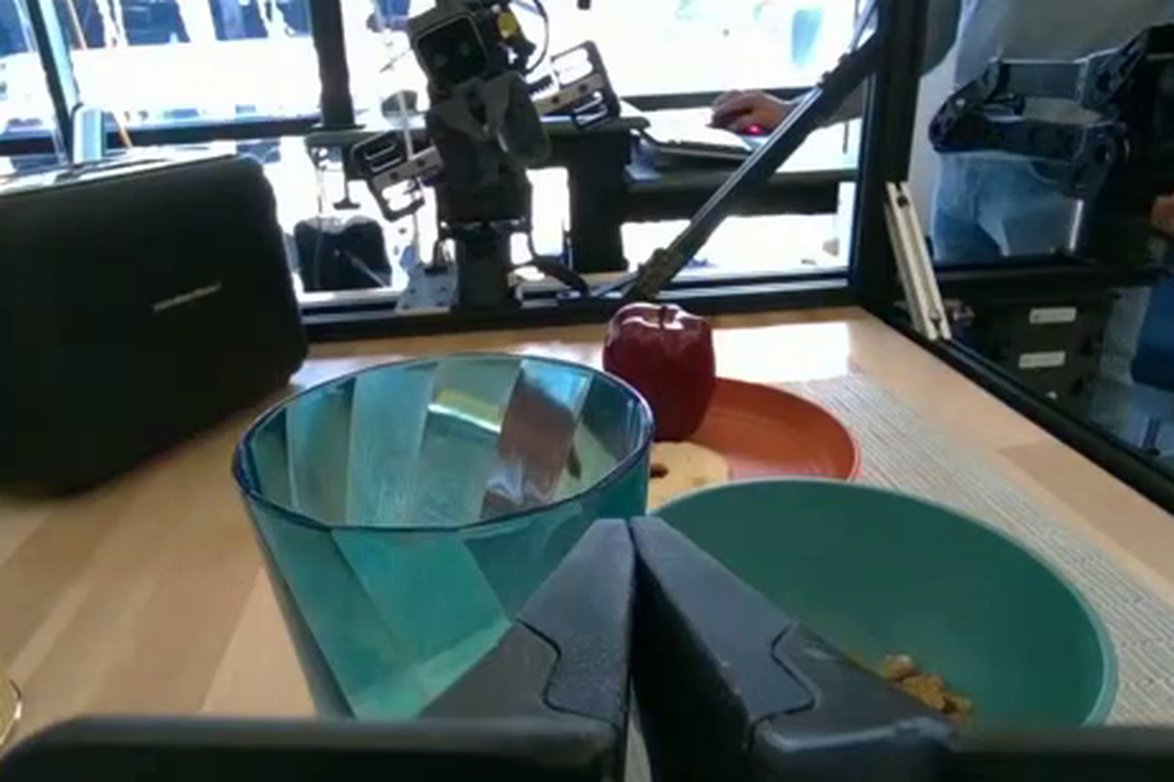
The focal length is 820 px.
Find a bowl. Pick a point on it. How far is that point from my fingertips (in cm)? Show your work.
Where the fingertips would meet: at (622, 549), depth ≈ 11.0 cm
Bowl: at (907, 583), depth ≈ 31.5 cm
Ahead = object depth - fingertip depth = 31.5 - 11.0 = 20.5 cm
Right of the fingertips ≈ 12.9 cm
Down from the fingertips ≈ 4.9 cm
Total distance = sqrt(ahead^2 + right^2 + down^2) = sqrt(20.5^2 + 12.9^2 + 4.9^2) = 24.7 cm
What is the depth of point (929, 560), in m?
0.31
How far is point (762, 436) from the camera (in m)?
0.50
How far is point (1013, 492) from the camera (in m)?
0.45
